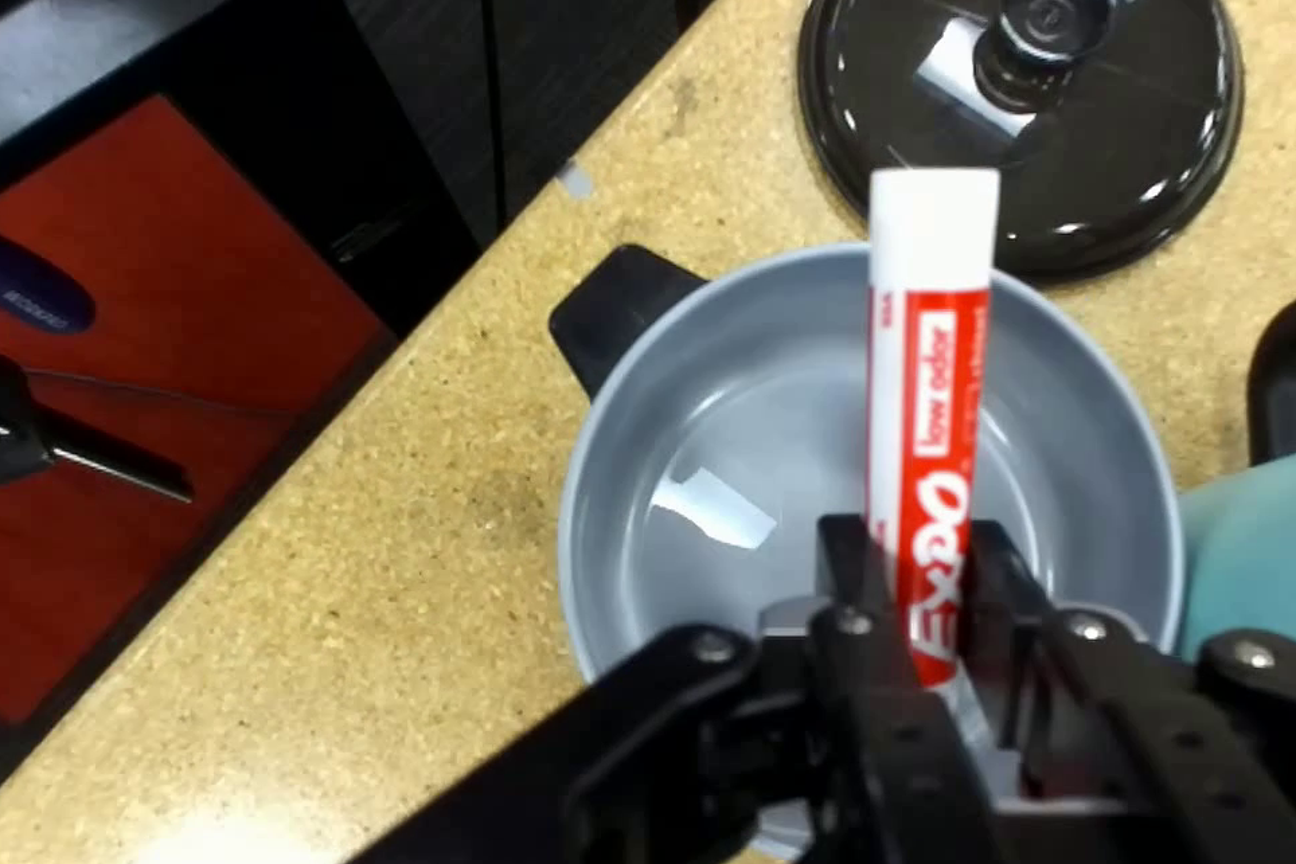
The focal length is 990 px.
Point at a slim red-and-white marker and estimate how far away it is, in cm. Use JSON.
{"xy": [935, 204], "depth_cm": 15.8}
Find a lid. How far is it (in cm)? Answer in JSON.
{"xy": [1060, 81], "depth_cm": 26.1}
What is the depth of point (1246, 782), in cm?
9.1
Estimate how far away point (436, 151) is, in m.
1.05
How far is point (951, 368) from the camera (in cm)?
16.2
